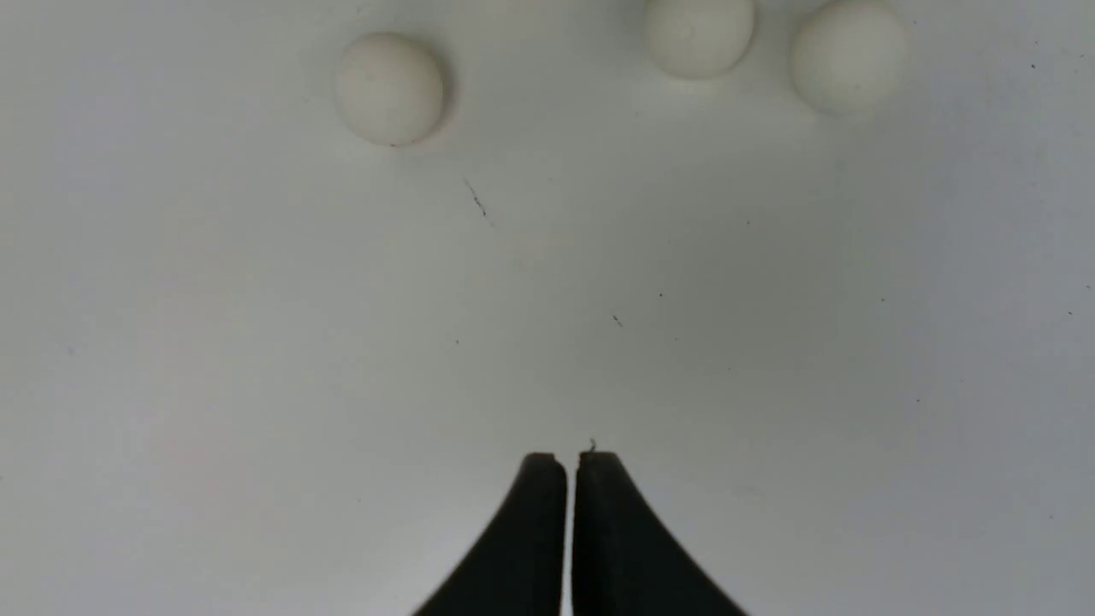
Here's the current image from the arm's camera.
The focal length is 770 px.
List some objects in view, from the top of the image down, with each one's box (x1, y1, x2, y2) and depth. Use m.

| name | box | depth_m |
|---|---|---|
| white ball | [644, 0, 755, 79] | 0.269 |
| white ball | [790, 0, 909, 114] | 0.261 |
| white ball | [335, 33, 444, 146] | 0.270 |

